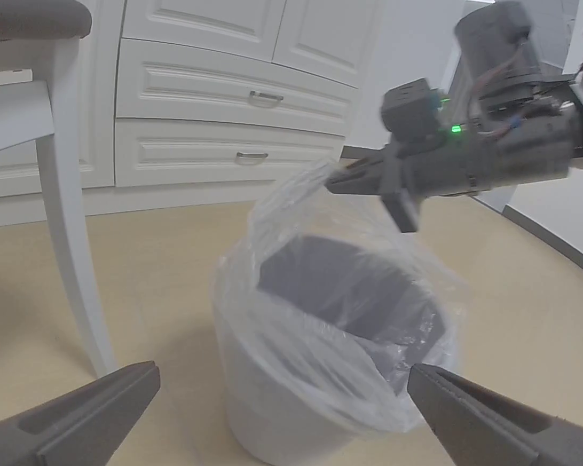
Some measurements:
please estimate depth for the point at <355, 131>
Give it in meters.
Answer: Looks like 1.83 m.
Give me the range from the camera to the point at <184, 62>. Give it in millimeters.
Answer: Its depth is about 565 mm.
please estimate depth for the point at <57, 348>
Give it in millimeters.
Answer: The camera is 328 mm from the point at <57, 348>.
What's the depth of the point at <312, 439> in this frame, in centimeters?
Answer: Maybe 20 cm.
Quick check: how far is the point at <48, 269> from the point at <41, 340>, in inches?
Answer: The distance is about 7 in.
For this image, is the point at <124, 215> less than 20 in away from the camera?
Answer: no
